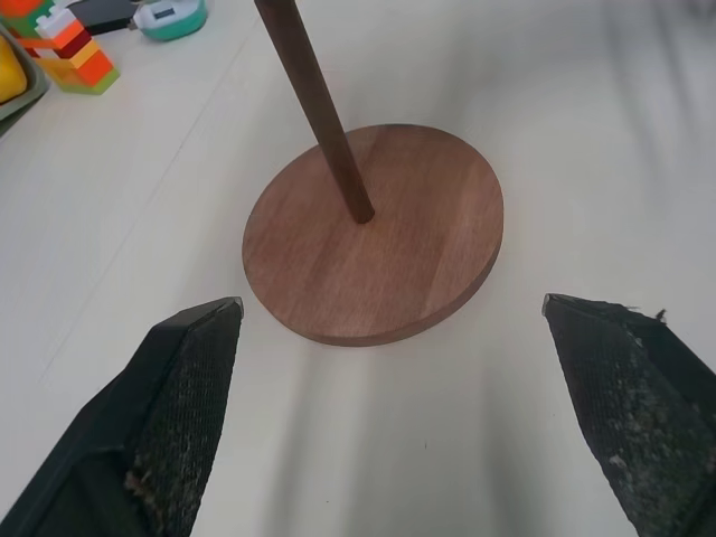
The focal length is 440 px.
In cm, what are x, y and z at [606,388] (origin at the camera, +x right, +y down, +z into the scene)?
(4.4, 2.1, 7.8)

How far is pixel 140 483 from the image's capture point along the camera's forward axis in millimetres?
59

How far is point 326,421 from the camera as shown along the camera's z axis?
0.198 metres

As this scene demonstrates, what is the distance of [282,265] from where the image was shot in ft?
0.793

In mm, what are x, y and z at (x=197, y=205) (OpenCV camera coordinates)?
(-111, -45, 305)

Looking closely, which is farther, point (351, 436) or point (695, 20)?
point (695, 20)

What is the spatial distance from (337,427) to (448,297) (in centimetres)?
7.7

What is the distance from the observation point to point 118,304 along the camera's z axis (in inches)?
10.75

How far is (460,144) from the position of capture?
0.255 metres

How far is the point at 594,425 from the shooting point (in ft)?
0.269

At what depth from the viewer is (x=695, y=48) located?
0.860ft

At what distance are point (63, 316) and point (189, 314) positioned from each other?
25.2cm

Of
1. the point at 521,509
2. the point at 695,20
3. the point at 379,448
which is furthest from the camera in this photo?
the point at 695,20

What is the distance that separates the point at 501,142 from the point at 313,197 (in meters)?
0.118

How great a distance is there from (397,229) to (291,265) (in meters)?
0.060

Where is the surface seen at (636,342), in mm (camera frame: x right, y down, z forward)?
(45, 12, 71)

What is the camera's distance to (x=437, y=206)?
235 millimetres

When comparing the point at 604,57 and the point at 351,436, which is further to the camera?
the point at 604,57

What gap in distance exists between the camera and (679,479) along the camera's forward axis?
62mm

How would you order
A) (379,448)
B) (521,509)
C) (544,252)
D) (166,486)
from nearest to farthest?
(166,486), (521,509), (379,448), (544,252)

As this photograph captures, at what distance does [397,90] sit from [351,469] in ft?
0.835

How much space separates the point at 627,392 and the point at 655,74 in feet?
0.880

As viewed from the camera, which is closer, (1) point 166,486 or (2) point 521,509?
(1) point 166,486
